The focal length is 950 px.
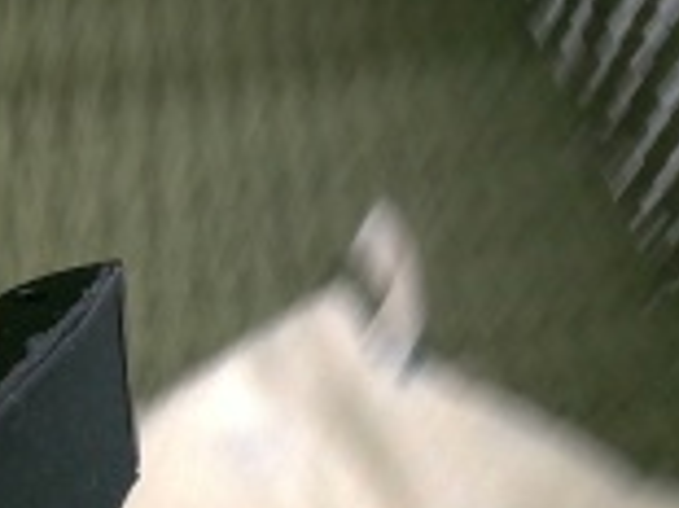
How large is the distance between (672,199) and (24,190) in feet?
0.54

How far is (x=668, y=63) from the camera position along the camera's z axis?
24.4 cm

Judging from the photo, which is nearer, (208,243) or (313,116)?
(208,243)

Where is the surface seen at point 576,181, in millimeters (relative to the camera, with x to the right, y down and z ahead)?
(63, -19, 253)

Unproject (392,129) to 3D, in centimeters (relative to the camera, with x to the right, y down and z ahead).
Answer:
(1.4, -3.3, 25.6)

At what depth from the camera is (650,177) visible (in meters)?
0.25

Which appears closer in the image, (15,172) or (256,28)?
(15,172)

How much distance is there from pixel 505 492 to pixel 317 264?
69 mm

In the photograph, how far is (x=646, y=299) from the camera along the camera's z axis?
9.33 inches

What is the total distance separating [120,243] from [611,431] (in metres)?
0.12

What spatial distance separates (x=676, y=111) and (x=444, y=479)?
11.3 cm

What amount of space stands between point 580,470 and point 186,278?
101 millimetres

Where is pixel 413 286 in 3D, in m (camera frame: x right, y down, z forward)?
(0.018, 0.008, 0.232)

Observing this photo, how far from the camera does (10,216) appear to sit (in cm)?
22.8

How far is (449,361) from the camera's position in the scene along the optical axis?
0.730ft

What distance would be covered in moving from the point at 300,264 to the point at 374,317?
0.87 inches

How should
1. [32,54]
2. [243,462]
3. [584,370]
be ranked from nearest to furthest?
[243,462]
[584,370]
[32,54]

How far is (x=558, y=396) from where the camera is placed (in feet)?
0.73

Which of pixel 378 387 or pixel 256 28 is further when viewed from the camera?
pixel 256 28

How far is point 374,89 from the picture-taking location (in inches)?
10.31

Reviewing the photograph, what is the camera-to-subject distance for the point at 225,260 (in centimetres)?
22.8

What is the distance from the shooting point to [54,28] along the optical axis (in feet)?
0.85

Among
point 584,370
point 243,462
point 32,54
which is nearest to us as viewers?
point 243,462
